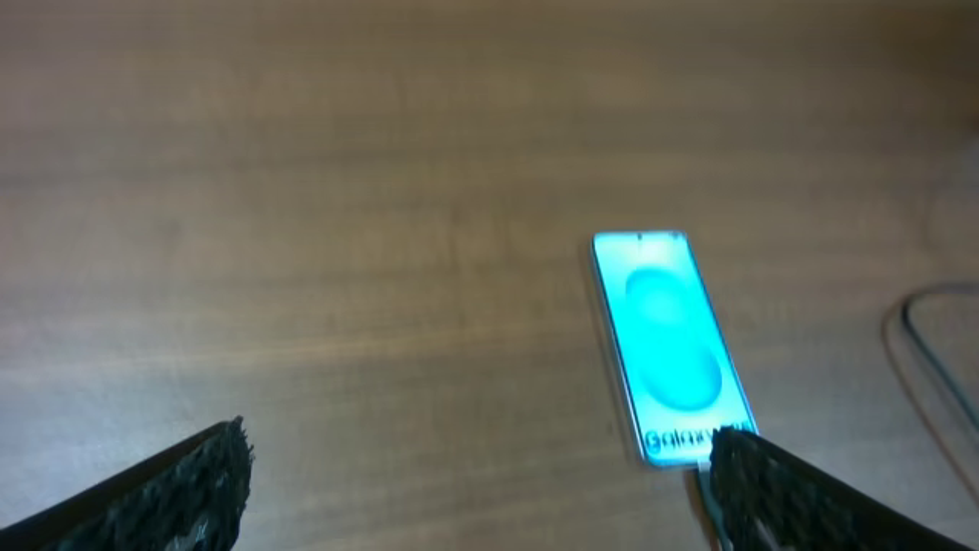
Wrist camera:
Q: How far forward is the phone, measured from the fingertips along where the gripper points? Answer in a sentence.
A: The along-axis distance from the fingertips to the phone works out to 158 mm.
Q: Estimate the left/right move needed to align the gripper with the phone. Answer in a sentence.
A: The horizontal offset in the image from the tool tip to the phone is 111 mm right.
